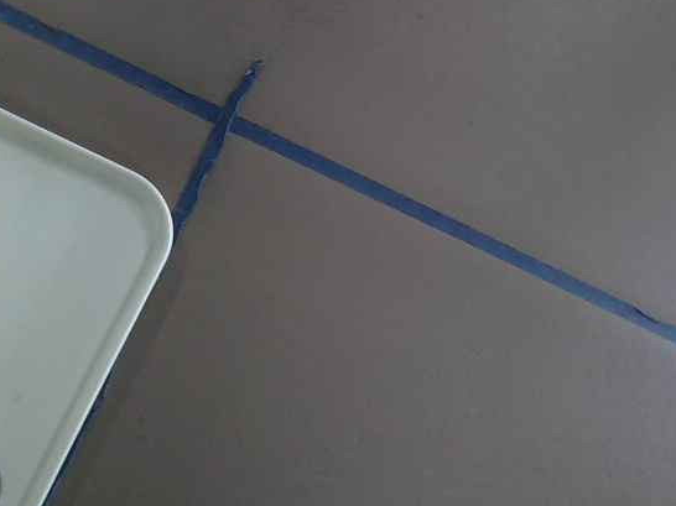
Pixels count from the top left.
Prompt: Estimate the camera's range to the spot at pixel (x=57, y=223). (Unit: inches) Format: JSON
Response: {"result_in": 11.4}

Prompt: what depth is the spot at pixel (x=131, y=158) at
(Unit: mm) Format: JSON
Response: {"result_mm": 304}

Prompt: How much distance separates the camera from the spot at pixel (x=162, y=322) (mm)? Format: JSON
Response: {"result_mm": 305}

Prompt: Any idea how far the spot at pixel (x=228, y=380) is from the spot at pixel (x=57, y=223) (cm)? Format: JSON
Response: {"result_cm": 12.1}

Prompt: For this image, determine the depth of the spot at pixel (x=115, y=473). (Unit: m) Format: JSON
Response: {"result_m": 0.297}

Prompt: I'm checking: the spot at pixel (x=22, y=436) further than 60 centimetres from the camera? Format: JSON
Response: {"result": false}

